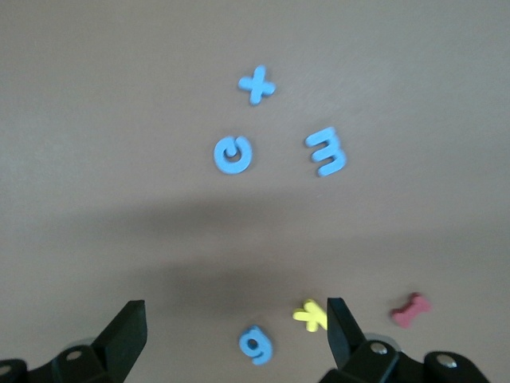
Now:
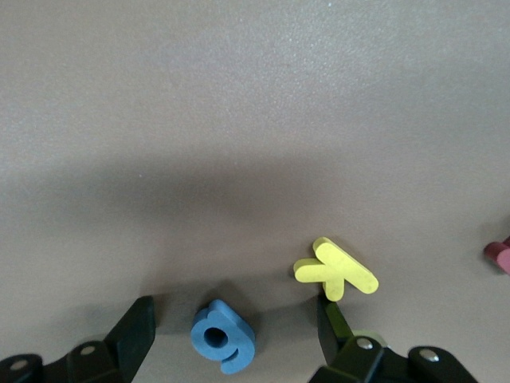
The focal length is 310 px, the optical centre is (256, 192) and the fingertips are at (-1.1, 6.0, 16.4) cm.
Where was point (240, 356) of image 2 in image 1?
[263, 356]
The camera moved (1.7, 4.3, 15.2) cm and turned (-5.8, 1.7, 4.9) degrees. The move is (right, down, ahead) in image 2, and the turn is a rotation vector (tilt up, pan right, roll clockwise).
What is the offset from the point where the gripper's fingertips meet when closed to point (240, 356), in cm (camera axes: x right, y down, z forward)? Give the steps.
In image 1: (263, 356)
Lens distortion: small
Without the rotation = (263, 356) rotated by (5.8, -1.7, -4.9) degrees = (266, 317)
Shift in y = 317 − 356 = -39 px
Pixels from centre = 317 − 192 = 125 px
Depth = (focal length × move down − pixels from centre × move ahead) / shift = (310 × 4.3 − 125 × 15.2) / (-39) = (1333 − 1900) / (-39) = -567 / (-39) = 14.5 cm
Right of the camera = (x − centre x) × depth / focal length = (240 − 256) × 14.5 / 310 = -0.7 cm
Down from the camera = (y − centre y) × depth / focal length = (356 − 192) × 14.5 / 310 = 7.7 cm
Offset = (right, down, depth) − fingertips = (-0.7, 7.7, 14.5) − (-1.1, 6.0, 16.4) = (0.4, 1.7, -1.9) cm
Would closing now pinch that exact spot? maybe
